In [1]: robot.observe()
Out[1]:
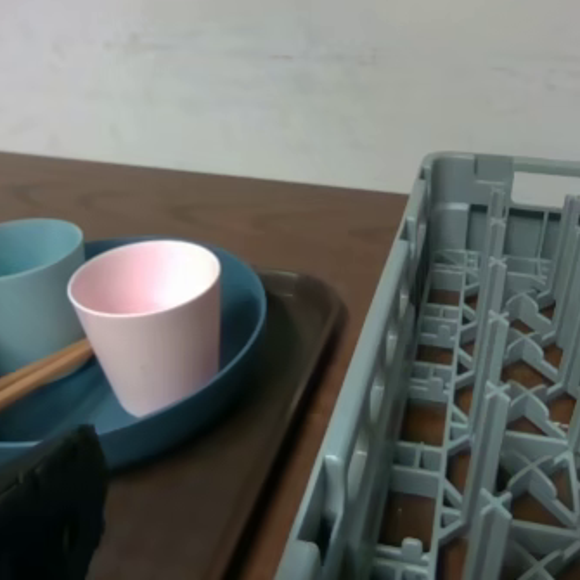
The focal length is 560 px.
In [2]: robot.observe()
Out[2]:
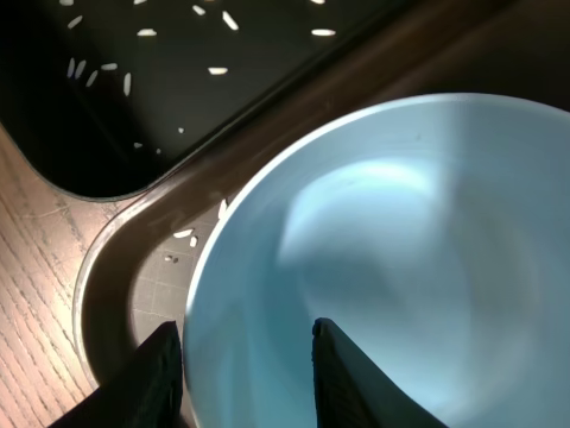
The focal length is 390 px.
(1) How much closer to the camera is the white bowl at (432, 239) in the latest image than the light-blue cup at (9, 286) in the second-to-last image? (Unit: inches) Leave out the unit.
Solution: 6.5
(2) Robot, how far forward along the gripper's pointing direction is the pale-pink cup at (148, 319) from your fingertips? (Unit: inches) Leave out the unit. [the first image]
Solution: 6.2
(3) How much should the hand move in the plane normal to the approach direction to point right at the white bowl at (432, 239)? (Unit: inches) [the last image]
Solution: right: 2.4, up: 0.5
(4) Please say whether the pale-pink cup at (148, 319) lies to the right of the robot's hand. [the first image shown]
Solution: no
